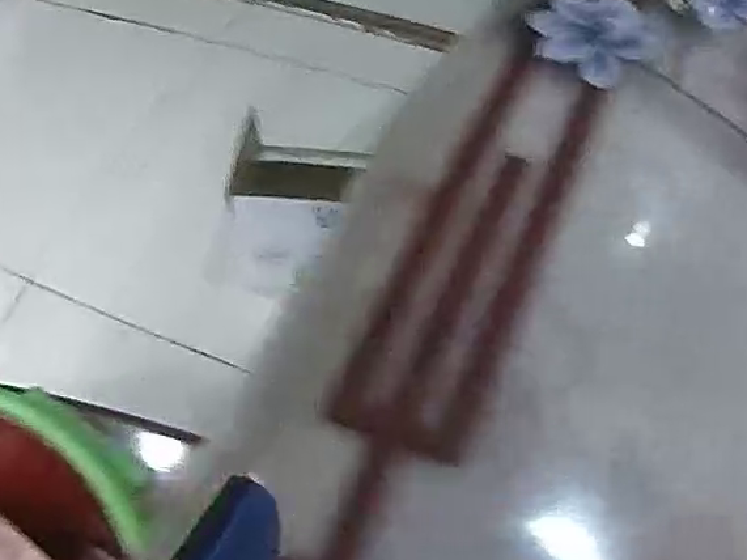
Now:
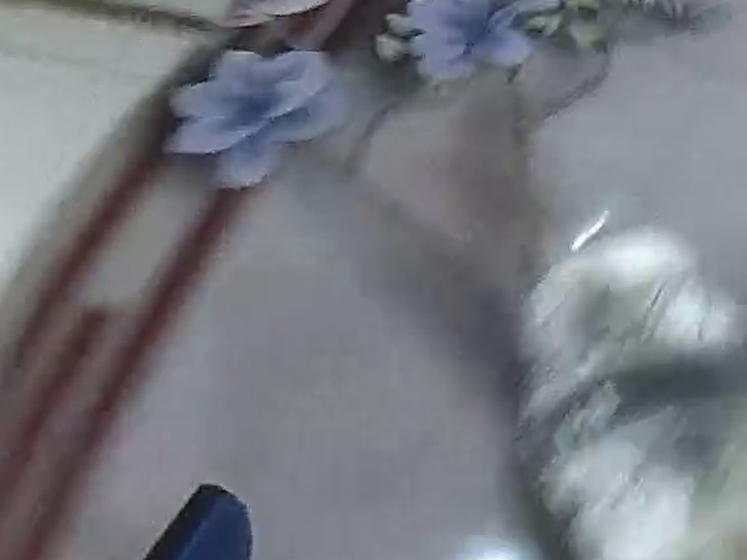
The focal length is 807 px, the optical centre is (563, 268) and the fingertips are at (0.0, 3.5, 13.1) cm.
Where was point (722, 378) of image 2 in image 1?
out of view
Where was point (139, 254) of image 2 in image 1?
[539, 123]
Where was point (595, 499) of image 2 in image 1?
out of view
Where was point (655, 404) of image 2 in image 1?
out of view
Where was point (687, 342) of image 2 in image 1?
out of view
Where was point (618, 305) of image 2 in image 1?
out of view
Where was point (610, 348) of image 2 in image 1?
out of view
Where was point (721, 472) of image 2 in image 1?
out of view
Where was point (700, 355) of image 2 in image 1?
out of view
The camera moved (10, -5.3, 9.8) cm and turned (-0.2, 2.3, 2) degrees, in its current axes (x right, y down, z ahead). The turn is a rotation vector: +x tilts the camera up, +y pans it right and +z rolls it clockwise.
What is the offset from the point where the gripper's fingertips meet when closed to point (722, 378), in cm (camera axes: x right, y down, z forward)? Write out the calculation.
Same point in image 1: out of view, so can't triangulate
Depth by eye ≈ 17.8 cm
Right of the camera = (x - centre x) · depth / focal length = (722 - 563) · 17.8 / 807 = 3.5 cm
Down from the camera = (y - centre y) · depth / focal length = (378 - 268) · 17.8 / 807 = 2.4 cm
Offset = (right, down, depth) - fingertips = (3.5, 2.4, 17.8) - (0.0, 3.5, 13.1) = (3.5, -1.1, 4.7) cm
If I closed now, would that point be between the fingertips? no
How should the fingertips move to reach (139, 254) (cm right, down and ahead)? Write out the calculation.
Same point in image 1: (539, 123)
Lens distortion: too large to triangulate
Depth by eye ≈ 21.4 cm
Right of the camera ≈ -12.5 cm
Down from the camera ≈ -0.4 cm
Offset = (right, down, depth) - fingertips = (-12.5, -0.4, 21.4) - (0.0, 3.5, 13.1) = (-12.5, -3.9, 8.3) cm
If I closed now, would that point be between the fingertips? no
